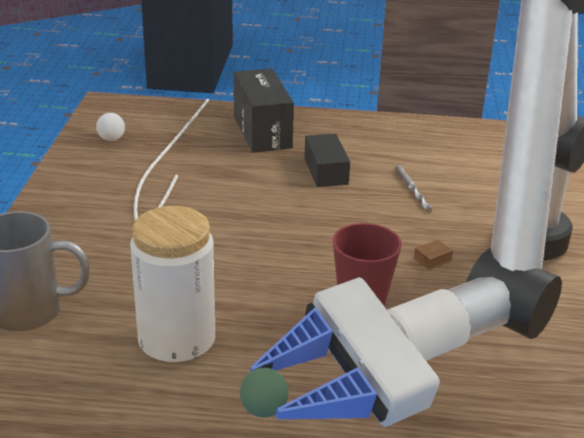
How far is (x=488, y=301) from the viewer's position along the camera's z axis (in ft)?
2.72

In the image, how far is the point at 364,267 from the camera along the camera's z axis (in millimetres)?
964

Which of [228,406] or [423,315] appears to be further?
[228,406]

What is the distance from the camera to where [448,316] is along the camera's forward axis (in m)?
0.81

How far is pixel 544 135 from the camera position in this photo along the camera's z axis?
2.805ft

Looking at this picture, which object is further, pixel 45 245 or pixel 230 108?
pixel 230 108

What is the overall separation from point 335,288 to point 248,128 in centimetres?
54.3

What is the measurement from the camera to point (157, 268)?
34.27 inches

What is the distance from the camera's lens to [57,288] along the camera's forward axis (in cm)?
99.0

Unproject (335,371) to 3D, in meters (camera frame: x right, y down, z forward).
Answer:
(0.043, 0.154, 0.935)

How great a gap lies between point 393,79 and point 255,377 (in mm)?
1851

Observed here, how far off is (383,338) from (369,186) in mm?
483

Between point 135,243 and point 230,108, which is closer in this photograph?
point 135,243

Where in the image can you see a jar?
[173,283]

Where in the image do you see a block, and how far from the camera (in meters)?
(433, 255), 1.086 meters

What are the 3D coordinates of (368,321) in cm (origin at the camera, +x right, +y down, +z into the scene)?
(6.6, 8.8, 79.5)

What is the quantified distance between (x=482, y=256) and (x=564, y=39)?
21.7 cm

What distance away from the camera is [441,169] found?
1.29 metres

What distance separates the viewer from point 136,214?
116.5 cm

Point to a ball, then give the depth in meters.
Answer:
(110, 127), 1.306 meters
